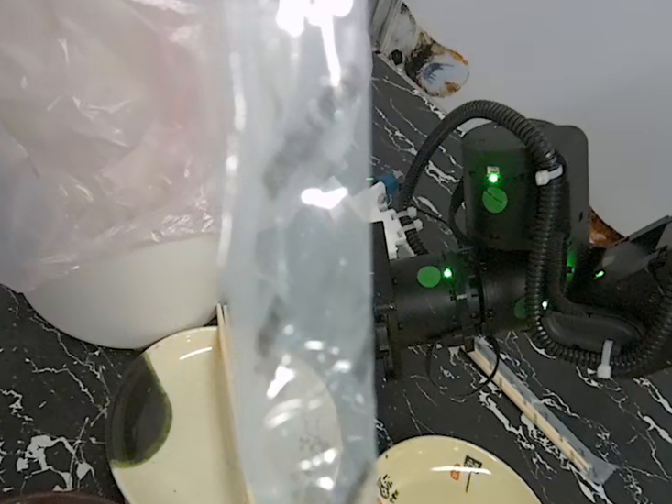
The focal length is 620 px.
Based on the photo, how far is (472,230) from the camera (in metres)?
0.347

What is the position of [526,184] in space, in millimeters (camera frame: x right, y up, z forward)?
(99, 31, 324)

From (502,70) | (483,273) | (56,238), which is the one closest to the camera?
(56,238)

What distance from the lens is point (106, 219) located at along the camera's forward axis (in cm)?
28.0

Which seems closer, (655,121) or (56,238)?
(56,238)

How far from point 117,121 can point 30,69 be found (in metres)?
0.039

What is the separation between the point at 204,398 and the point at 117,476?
7.8cm

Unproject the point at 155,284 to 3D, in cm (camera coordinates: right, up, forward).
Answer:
(-11.1, -2.0, 37.9)

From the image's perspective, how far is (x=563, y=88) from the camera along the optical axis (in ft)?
2.445

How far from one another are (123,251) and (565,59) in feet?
2.004

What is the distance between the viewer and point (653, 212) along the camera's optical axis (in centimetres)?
70.3

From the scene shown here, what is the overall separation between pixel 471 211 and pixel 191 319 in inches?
8.02

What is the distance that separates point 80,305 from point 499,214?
0.858 ft

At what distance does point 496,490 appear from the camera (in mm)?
423

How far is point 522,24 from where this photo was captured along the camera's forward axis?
0.760 meters

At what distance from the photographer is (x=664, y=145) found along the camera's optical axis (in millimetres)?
679

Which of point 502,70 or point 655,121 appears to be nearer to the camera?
point 655,121

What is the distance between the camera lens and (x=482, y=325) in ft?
1.189

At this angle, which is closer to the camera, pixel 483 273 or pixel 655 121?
pixel 483 273

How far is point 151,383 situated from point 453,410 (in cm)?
22.8

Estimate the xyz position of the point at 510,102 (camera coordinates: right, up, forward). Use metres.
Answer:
(0.220, 0.173, 0.798)

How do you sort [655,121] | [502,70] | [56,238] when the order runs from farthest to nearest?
[502,70] > [655,121] > [56,238]

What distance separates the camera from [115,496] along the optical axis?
1.166 feet
